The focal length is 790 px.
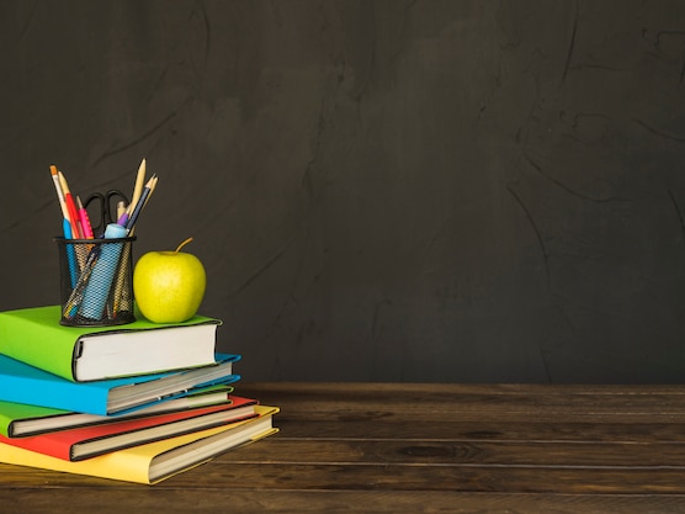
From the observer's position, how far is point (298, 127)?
2.24m

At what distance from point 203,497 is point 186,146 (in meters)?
1.57

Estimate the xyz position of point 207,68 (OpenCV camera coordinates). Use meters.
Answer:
(-0.38, -0.53, 2.26)

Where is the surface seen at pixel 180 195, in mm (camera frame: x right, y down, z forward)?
(-461, -176, 2270)

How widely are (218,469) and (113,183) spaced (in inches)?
60.1

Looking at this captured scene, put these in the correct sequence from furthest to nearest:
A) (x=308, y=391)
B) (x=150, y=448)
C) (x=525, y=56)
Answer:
(x=525, y=56) → (x=308, y=391) → (x=150, y=448)

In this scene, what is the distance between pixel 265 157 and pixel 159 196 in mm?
324

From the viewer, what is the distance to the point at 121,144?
228 centimetres

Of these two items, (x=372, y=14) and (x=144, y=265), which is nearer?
(x=144, y=265)

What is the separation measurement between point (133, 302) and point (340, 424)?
33 centimetres

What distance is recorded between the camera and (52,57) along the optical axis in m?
2.28

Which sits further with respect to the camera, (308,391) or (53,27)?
(53,27)

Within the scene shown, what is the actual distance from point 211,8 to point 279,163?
478 millimetres

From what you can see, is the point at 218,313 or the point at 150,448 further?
the point at 218,313

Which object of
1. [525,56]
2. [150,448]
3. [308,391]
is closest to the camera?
[150,448]

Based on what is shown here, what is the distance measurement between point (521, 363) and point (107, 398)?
61.0 inches

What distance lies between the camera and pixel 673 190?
220cm

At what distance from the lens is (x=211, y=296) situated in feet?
7.45

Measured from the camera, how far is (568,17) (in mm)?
2191

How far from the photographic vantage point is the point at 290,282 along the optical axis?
7.44ft

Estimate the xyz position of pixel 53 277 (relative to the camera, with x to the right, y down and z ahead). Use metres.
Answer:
(-0.84, 0.06, 2.32)

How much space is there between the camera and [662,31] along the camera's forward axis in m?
2.19

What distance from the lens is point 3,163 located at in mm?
2300
